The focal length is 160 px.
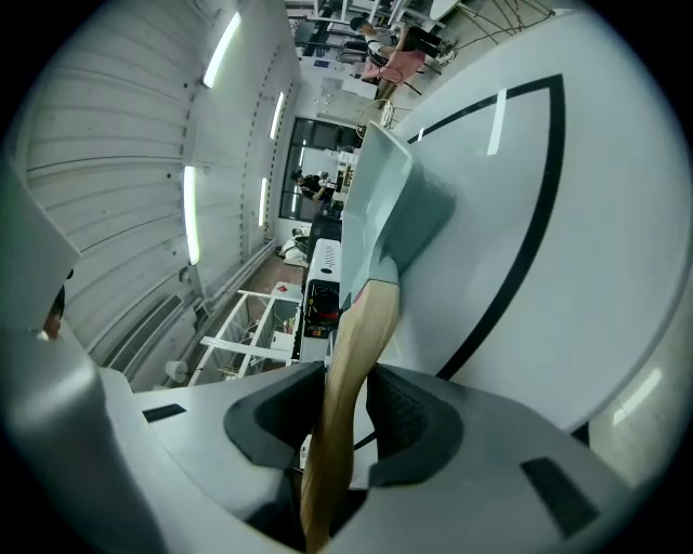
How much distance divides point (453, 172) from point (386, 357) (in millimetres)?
151

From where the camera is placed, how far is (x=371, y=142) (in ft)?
0.59

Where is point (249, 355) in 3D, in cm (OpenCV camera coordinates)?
(-98.9, 73.6, 143.4)

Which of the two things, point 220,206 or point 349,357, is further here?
point 220,206

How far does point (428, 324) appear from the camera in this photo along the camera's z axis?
0.09 m

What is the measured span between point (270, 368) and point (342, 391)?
93.26 inches

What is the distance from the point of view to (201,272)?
6.877ft

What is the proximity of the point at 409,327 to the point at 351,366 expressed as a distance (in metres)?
0.06

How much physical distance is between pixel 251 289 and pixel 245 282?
1.042ft

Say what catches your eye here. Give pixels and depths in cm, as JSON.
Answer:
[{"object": "handle", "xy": [352, 356], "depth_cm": 8.0}]

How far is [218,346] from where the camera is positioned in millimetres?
1386

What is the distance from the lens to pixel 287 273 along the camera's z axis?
14.005 ft

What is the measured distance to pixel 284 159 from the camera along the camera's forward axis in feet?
13.36

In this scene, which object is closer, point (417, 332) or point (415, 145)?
point (417, 332)

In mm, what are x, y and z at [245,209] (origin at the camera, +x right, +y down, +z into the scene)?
(-2460, -1775, 3376)

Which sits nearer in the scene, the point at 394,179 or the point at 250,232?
the point at 394,179

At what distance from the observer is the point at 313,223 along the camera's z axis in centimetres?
144.7

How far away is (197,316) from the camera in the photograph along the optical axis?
6.374 ft
